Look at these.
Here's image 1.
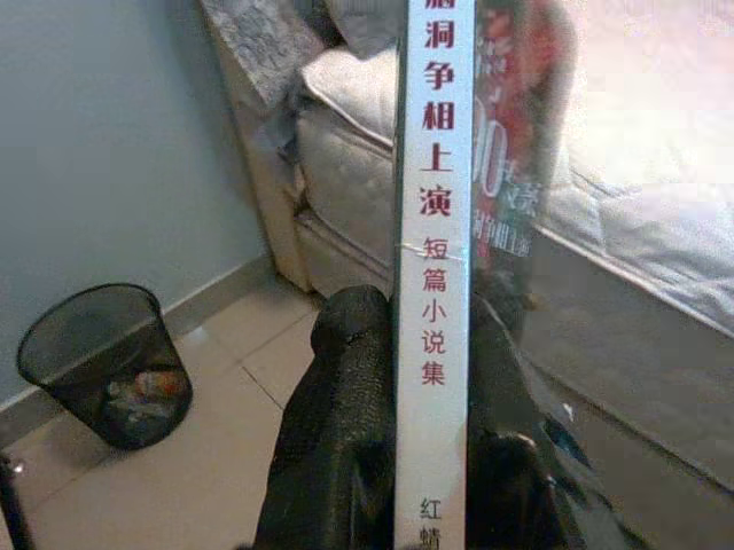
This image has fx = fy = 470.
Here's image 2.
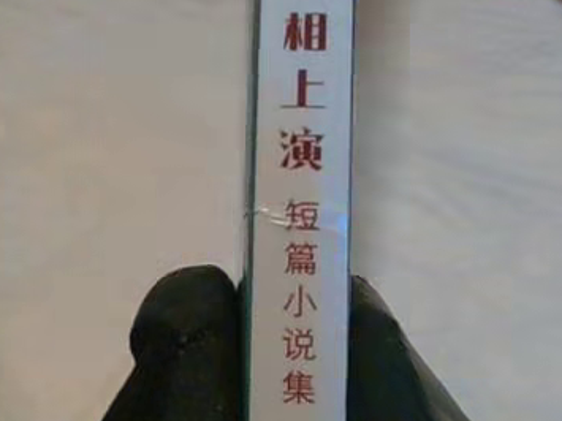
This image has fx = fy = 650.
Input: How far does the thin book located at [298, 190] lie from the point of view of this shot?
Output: 6.8 cm.
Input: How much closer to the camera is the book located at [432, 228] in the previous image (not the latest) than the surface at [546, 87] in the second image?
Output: 54.3 cm.
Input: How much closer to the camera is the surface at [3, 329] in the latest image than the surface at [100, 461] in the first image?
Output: 57.2 cm.
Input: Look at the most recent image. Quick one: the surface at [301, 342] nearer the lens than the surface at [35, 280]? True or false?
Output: True.
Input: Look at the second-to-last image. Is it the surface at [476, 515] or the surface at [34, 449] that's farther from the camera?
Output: The surface at [34, 449].
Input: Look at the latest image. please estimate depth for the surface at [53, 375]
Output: 34.7 cm.
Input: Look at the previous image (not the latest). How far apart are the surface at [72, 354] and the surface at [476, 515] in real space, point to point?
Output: 112.8 cm.
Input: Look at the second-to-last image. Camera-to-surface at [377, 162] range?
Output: 75.1 cm.
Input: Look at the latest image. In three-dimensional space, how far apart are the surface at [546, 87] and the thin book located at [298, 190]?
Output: 60.0 cm.
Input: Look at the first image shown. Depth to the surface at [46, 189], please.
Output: 82.8 cm.
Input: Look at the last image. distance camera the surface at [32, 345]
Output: 36.3 cm.
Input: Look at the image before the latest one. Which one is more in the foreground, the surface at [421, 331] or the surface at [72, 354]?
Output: The surface at [421, 331].
